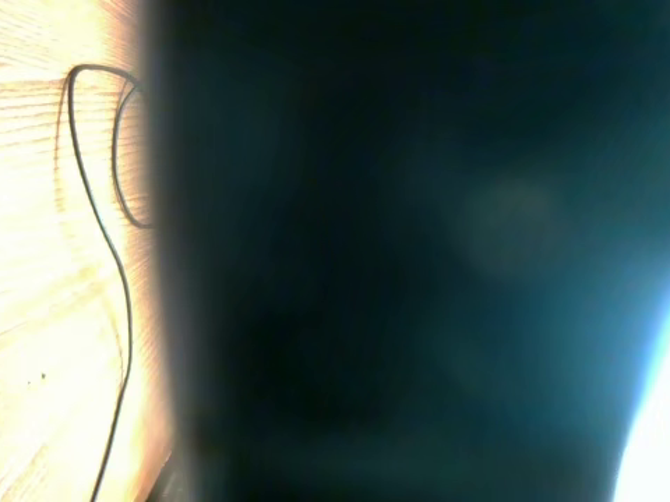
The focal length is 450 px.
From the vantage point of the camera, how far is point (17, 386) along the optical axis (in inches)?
12.92

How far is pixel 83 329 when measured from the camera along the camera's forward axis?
0.42m

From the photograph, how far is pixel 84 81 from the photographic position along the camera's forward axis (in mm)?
428

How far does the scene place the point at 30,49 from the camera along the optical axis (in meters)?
0.35

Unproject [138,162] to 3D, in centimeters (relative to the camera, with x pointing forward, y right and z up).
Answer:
(54.2, -23.9, 10.8)

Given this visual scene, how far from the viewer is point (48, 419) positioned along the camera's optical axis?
0.36m

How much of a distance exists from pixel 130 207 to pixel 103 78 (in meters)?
0.14

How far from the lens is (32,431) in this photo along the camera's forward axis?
344 millimetres

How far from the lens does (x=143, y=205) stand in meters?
0.55

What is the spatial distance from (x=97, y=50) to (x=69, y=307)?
262 millimetres

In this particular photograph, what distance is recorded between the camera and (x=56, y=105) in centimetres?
38.5

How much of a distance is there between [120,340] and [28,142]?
0.23 meters

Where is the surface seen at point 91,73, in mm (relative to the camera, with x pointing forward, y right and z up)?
(442, -244, 178)

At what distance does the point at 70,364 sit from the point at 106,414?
87 mm

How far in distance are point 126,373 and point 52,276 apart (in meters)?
0.17

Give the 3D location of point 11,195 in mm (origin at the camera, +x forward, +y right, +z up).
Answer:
(329, -243, 41)

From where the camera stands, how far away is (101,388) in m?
0.45
